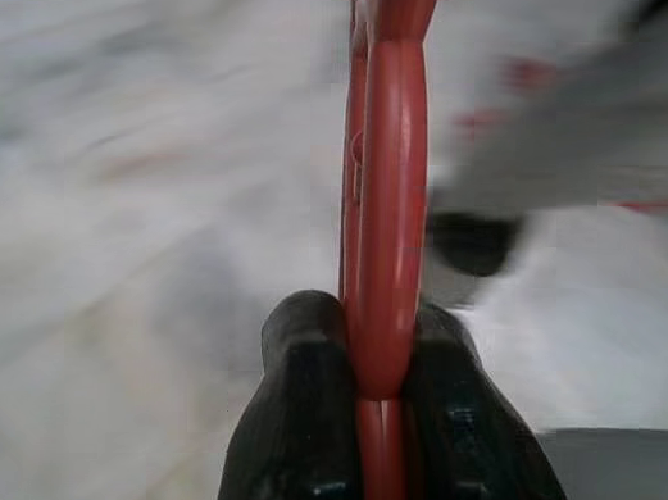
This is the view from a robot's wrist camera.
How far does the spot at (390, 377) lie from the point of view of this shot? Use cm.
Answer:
7.0
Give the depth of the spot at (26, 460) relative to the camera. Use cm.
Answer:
73.0
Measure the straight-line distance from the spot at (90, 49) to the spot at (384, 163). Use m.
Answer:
0.963
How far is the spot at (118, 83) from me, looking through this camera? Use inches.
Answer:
33.9
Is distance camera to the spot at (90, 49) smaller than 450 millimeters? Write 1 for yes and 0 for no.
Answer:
0
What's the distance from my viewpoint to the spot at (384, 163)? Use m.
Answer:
0.069
